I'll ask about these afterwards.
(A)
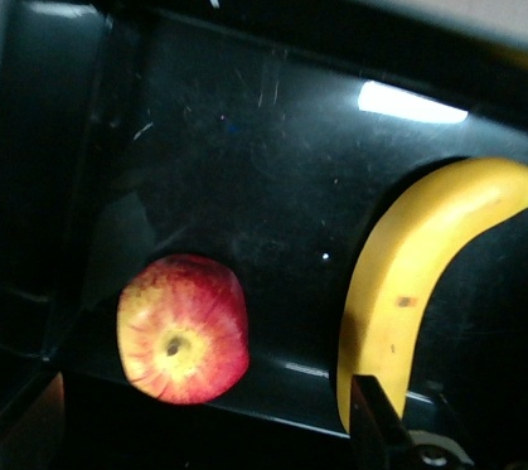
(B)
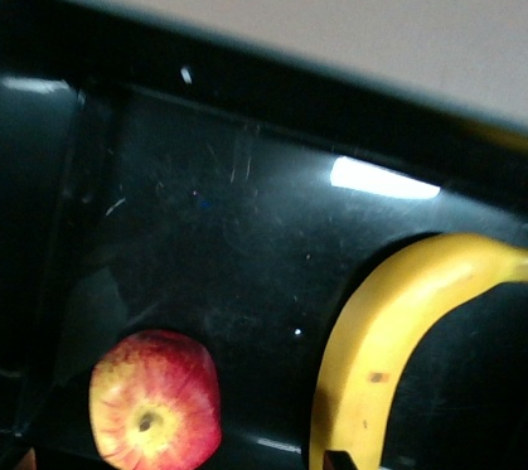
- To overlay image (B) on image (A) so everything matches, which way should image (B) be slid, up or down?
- up
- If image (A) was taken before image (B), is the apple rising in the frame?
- no
